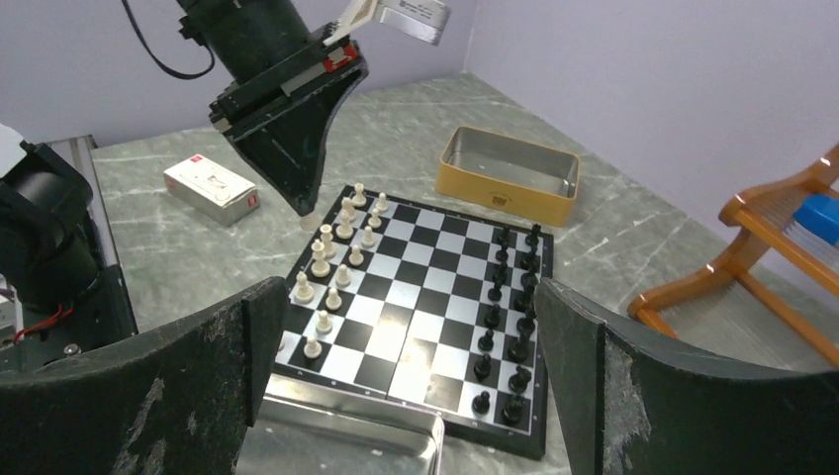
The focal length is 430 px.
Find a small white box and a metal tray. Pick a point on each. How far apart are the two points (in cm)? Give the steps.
Small white box: pixel (202, 183), depth ~ 52.5 cm
Metal tray: pixel (516, 162), depth ~ 67.7 cm
Difference in the image plane ~ 42.1 cm
Depth difference = 67.7 - 52.5 = 15.2 cm
Total distance = sqrt(difference in the image plane**2 + depth difference**2) = sqrt(42.1**2 + 15.2**2) = 44.8 cm
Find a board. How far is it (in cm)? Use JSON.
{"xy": [400, 353], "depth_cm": 40.9}
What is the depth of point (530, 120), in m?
0.807
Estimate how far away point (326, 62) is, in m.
0.249
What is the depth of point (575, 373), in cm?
11.0
